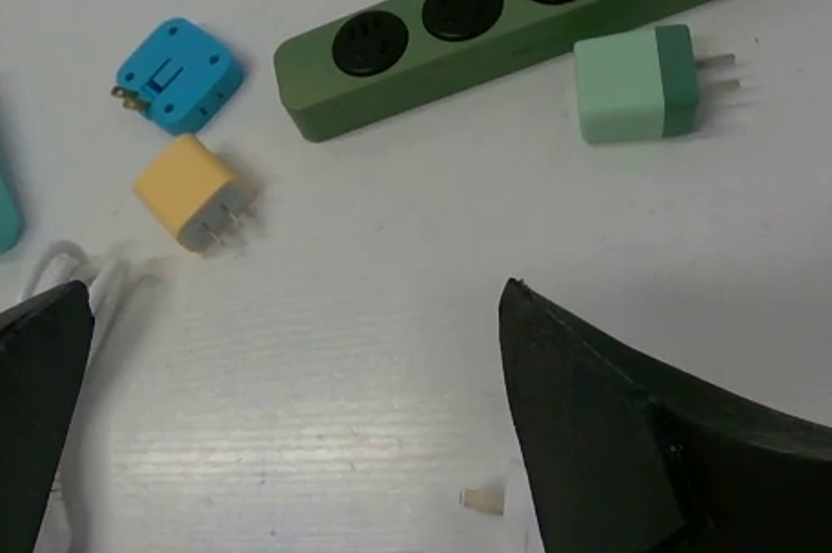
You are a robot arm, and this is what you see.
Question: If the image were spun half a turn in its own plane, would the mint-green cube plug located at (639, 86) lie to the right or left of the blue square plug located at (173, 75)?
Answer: left

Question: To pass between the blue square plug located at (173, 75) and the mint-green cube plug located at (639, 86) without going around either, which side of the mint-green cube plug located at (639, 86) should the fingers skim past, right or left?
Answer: left

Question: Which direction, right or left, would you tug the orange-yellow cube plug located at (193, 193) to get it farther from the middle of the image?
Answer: left

